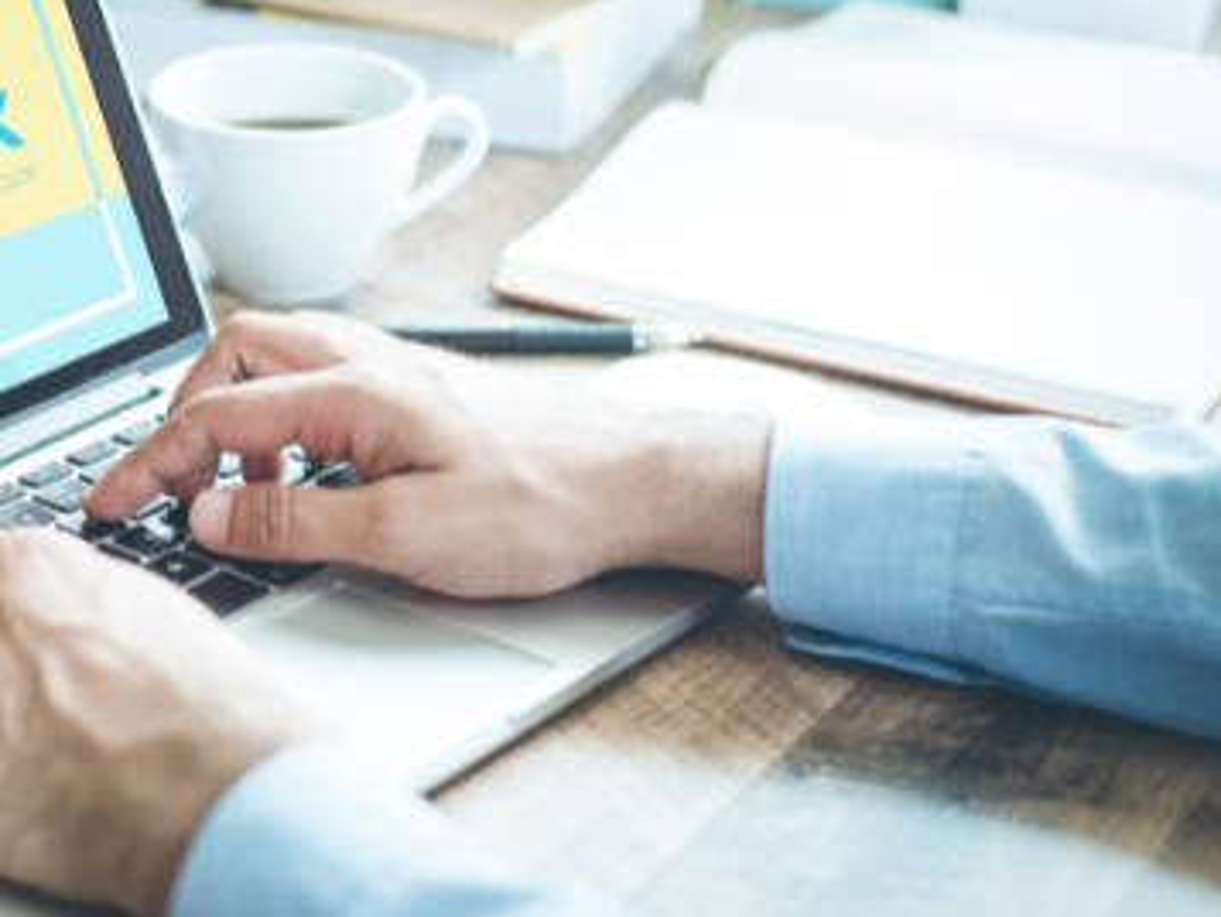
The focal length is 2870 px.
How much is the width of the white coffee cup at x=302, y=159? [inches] Roughly 3.5 inches.
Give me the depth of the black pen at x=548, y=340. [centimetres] About 96.9 centimetres from the camera.
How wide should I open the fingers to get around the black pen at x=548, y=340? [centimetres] roughly 0.9 centimetres
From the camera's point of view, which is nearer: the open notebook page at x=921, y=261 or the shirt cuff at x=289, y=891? Closer: the shirt cuff
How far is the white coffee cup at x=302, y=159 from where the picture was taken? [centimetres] 97.1 centimetres or so.
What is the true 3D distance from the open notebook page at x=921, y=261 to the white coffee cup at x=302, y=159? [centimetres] Around 22.0 centimetres, point to point.
